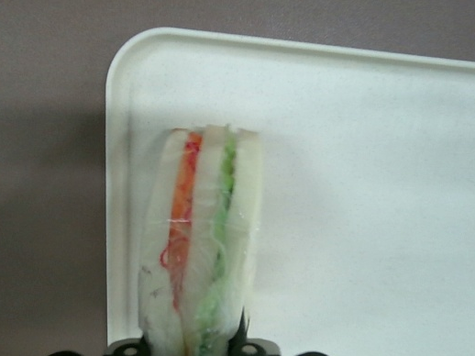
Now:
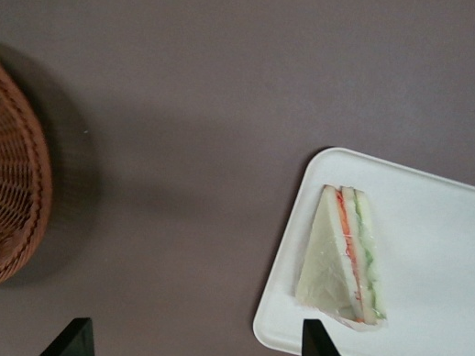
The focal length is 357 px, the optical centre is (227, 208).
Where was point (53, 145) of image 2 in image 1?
out of view
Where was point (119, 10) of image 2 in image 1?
out of view
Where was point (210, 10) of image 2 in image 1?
out of view
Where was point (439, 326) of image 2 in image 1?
[437, 330]
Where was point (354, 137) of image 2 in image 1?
[191, 3]
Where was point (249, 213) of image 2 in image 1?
[43, 196]
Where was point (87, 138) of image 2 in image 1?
out of view
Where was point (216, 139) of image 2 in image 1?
out of view
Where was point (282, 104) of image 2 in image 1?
out of view
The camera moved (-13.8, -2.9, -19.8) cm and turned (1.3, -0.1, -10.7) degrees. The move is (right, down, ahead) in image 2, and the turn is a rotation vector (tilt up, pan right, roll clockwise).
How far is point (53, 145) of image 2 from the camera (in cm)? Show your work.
In image 1: out of view, so can't triangulate
Depth by eye ≈ 40.3 cm
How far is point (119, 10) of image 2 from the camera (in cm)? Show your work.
In image 1: out of view, so can't triangulate
Depth by eye ≈ 36.3 cm
